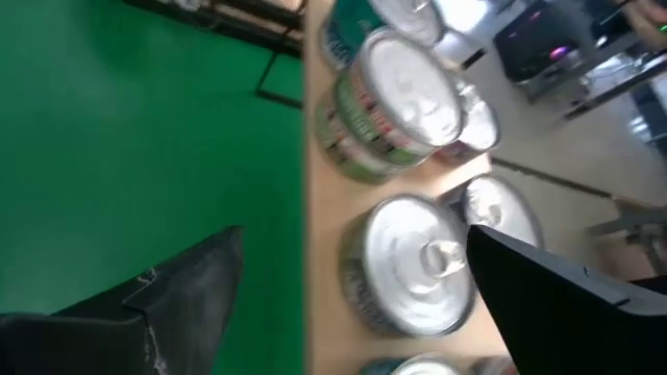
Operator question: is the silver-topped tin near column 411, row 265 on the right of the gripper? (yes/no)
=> yes
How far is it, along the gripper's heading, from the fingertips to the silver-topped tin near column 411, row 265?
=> 0.070 meters
